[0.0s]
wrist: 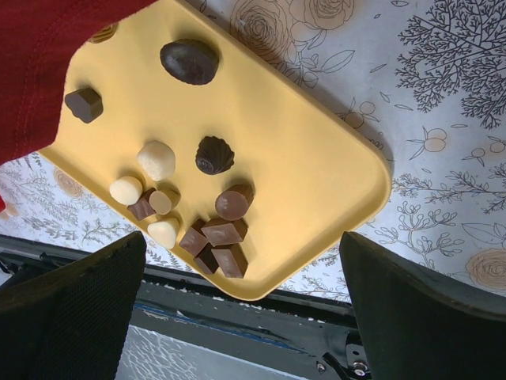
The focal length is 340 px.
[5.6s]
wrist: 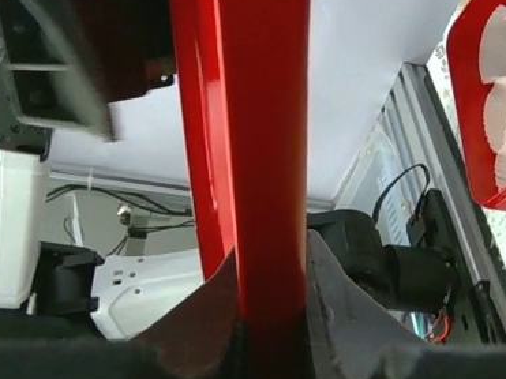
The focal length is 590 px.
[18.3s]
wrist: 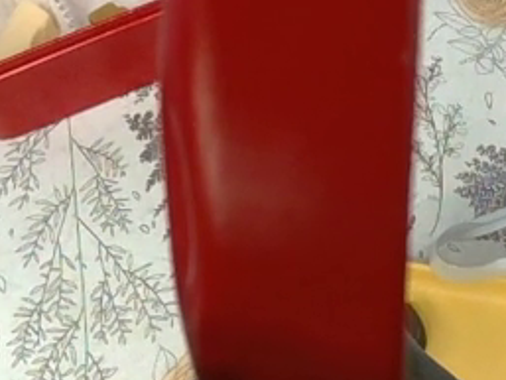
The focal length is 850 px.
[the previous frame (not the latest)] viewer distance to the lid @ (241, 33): 69 mm
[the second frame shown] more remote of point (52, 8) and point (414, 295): point (414, 295)
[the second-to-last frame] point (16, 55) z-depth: 232 mm
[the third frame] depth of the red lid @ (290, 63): 55 mm
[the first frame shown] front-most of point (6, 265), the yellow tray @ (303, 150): the yellow tray @ (303, 150)
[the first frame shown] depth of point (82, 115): 274 mm
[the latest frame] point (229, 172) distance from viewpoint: 57 mm
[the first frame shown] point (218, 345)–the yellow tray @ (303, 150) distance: 332 mm
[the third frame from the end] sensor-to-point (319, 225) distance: 264 mm
